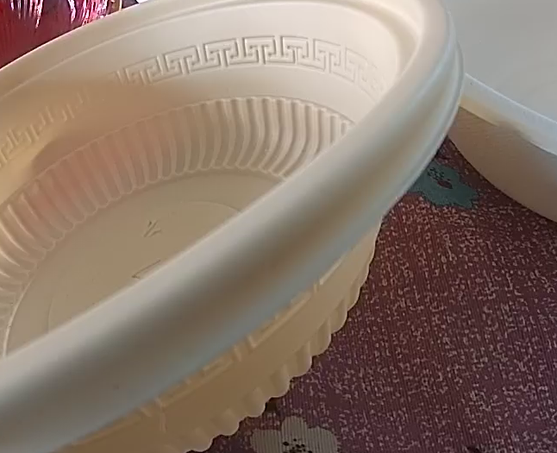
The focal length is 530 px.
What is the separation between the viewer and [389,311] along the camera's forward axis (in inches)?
4.72

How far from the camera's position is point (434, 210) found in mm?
136

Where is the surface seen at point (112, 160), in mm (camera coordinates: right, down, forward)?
(-46, -18, 141)

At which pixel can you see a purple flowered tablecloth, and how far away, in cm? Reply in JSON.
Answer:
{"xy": [490, 335], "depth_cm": 11.1}

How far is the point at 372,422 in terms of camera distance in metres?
0.104

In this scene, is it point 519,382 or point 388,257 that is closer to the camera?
point 519,382

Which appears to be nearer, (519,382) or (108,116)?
(519,382)

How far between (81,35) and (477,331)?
12.6 cm

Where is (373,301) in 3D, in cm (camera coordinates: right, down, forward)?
(2.2, 1.8, 12.2)

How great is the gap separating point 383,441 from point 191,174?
0.082 metres

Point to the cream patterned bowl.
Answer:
[119, 231]

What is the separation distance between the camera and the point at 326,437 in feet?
0.343

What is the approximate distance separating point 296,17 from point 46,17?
147 mm

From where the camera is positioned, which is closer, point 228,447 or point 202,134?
point 228,447

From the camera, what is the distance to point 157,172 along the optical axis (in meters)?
0.142

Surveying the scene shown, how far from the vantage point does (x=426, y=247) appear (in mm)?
129

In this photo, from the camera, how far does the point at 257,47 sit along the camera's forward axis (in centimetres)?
12.5

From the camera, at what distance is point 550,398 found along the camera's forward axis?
0.099 m

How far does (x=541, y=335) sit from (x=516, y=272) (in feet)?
0.059
